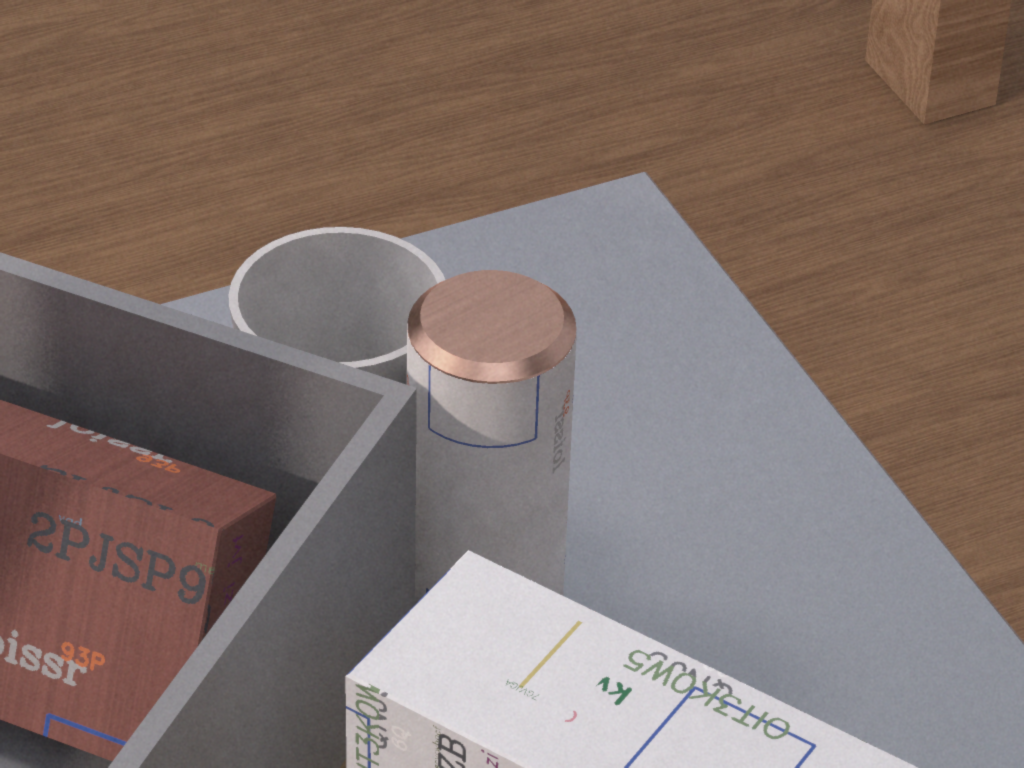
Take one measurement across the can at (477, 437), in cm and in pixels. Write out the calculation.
True size ≈ 4.9 cm
Endpoints: (416, 437), (570, 437)
Size in pixels = 570 − 416 = 154 px
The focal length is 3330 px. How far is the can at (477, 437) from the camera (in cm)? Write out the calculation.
Distance = focal length × true size ÷ size in pixels = 3330 × 4.9 ÷ 154 = 106.0 cm
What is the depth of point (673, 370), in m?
1.227
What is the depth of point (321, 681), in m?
1.034
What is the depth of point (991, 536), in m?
2.141
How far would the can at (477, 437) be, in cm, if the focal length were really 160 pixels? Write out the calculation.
Distance = focal length × true size ÷ size in pixels = 160 × 4.9 ÷ 154 = 5.1 cm
